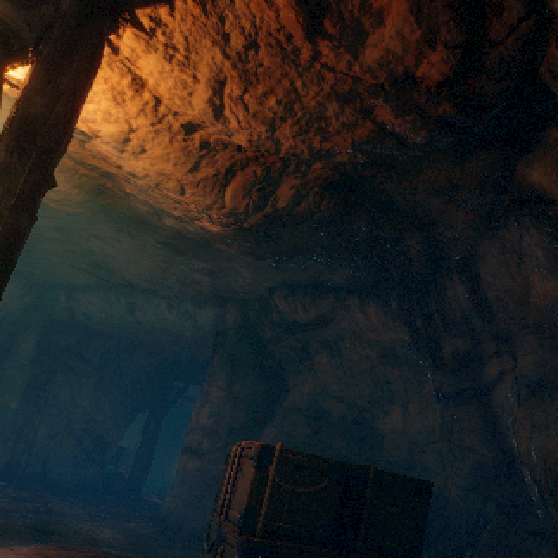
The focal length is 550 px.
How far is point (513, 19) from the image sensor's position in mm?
3980

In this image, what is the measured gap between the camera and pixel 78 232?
1168cm

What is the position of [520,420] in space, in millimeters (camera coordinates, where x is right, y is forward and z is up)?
(3440, 7289, -2011)

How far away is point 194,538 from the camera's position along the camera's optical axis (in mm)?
10651

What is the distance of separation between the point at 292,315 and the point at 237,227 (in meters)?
4.00

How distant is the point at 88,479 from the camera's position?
1774 centimetres

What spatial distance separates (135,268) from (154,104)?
7391 millimetres

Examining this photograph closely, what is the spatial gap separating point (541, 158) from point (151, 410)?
16.2 m

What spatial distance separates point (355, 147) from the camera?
230 inches

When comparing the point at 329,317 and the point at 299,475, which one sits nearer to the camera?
the point at 299,475

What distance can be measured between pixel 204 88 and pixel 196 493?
29.7 ft

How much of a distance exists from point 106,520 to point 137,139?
7930 millimetres

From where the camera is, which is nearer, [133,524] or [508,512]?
[508,512]

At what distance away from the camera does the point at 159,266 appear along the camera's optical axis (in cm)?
1236

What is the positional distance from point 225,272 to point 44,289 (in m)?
7.03

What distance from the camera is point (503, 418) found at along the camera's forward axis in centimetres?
827

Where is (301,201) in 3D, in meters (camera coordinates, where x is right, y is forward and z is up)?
(0.34, 7.37, 0.98)

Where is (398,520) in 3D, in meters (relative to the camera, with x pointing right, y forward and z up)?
(1.31, 5.72, -2.67)

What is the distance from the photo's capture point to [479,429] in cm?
860

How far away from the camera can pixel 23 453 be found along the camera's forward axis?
1522cm

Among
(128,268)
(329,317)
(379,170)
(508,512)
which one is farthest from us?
(128,268)

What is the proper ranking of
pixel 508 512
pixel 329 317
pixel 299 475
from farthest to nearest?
pixel 329 317, pixel 508 512, pixel 299 475

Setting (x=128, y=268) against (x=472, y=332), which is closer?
(x=472, y=332)
